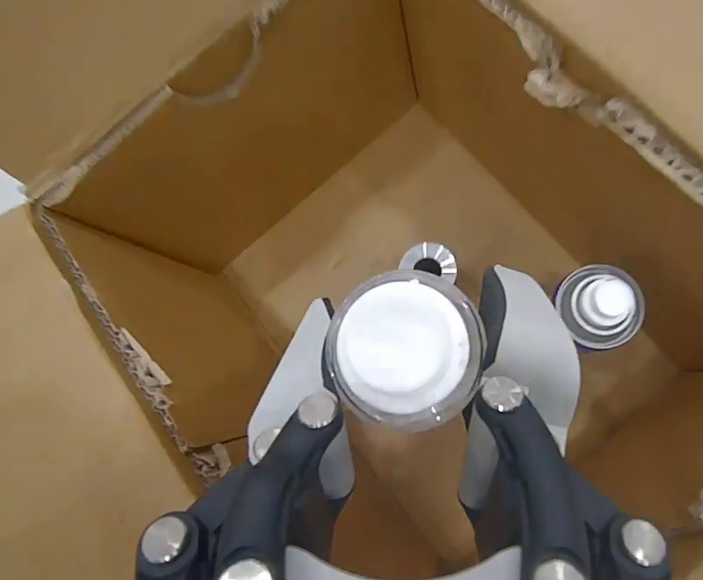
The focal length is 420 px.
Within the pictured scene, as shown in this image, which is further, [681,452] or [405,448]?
[405,448]

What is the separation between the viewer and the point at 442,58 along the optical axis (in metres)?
0.246

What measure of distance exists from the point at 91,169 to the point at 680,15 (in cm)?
27.6

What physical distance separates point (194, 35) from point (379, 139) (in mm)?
166

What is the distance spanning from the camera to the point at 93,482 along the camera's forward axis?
0.587 ft

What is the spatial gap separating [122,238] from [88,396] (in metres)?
0.115

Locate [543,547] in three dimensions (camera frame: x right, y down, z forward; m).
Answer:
(0.028, 0.039, 0.060)

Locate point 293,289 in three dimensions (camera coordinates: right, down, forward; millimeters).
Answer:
(-45, 1, 346)

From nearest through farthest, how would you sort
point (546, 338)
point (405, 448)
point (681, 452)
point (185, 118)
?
point (546, 338)
point (681, 452)
point (185, 118)
point (405, 448)

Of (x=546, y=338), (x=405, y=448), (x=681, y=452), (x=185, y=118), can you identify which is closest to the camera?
(x=546, y=338)

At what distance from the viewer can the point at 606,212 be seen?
0.204 metres

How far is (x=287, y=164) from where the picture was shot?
305 millimetres

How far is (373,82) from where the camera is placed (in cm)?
28.8

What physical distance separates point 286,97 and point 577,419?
0.279m

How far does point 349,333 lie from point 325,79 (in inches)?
8.59

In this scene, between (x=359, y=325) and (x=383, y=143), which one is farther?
(x=383, y=143)

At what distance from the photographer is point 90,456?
182mm

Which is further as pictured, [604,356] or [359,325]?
[604,356]

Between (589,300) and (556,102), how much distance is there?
93 millimetres

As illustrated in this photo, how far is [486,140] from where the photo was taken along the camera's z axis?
275mm

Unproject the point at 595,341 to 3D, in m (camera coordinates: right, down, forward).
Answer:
(0.117, 0.027, 0.190)

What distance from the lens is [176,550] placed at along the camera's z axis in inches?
2.84

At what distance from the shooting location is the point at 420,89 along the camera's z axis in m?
0.310
